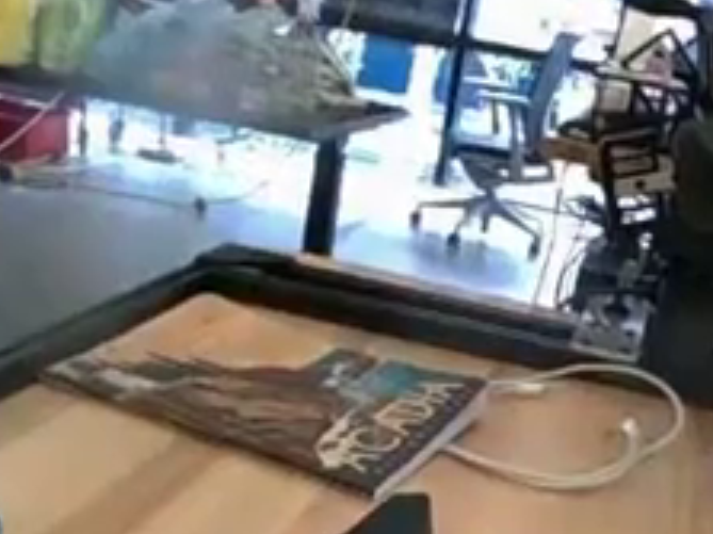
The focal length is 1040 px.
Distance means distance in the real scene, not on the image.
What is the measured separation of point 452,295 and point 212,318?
0.688ft

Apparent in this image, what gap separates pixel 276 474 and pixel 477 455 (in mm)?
120

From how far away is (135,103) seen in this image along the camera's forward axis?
100.88 inches

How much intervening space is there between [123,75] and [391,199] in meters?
1.835

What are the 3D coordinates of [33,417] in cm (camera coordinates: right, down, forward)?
(-16.6, 8.0, 56.9)

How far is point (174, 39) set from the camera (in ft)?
8.257

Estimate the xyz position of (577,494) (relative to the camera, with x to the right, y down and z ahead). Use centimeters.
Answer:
(12.2, 12.5, 55.4)

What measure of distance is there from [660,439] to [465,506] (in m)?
0.175

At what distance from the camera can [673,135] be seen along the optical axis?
0.567 m

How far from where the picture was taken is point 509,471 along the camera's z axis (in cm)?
56.6

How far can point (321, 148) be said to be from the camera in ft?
8.734

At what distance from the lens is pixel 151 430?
0.572m

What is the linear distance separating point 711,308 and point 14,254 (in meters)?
3.304

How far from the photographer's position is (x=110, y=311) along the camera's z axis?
27.80 inches

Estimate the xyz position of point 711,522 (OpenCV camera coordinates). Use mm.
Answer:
(194, 140, 536)

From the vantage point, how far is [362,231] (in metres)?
4.062

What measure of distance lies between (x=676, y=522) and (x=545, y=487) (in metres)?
0.074

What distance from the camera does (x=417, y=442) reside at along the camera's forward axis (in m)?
0.576
